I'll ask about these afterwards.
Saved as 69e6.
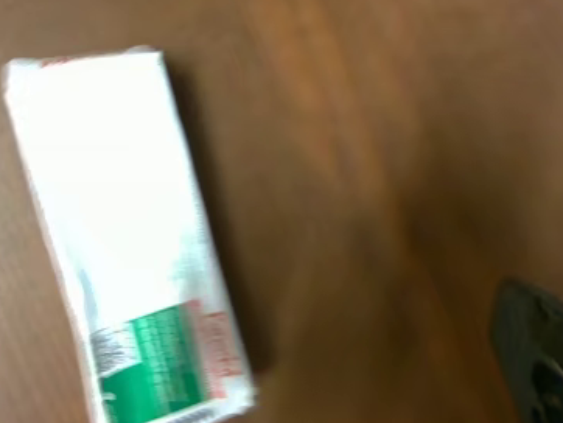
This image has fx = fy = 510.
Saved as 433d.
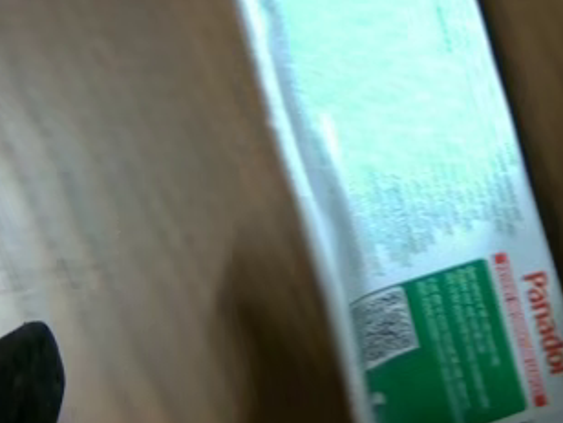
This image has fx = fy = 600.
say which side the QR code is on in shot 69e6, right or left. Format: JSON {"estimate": "left"}
